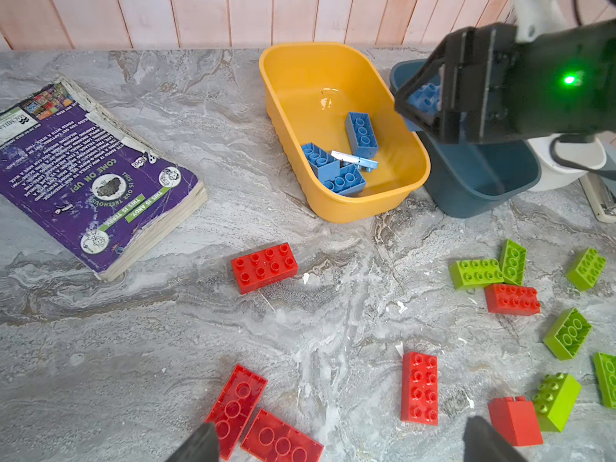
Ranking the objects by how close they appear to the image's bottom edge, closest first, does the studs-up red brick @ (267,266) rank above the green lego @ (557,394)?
No.
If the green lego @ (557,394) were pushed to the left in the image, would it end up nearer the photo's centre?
Yes.
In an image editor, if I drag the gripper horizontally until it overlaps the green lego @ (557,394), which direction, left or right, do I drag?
Right.
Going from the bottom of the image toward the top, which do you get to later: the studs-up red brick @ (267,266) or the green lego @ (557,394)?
The studs-up red brick.
